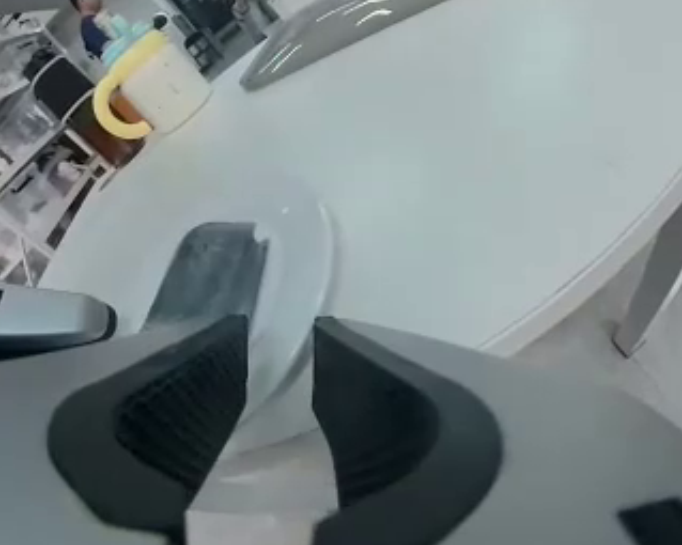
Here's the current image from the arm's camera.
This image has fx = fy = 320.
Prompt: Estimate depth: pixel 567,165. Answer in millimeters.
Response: 108

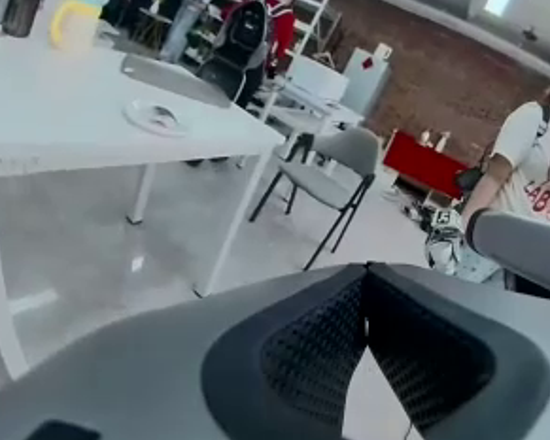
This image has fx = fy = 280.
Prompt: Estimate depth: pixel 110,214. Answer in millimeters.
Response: 1401

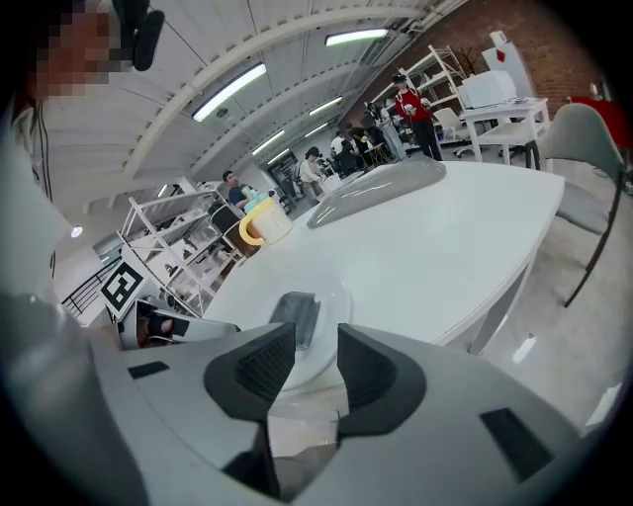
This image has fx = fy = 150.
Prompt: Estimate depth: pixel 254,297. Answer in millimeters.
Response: 284

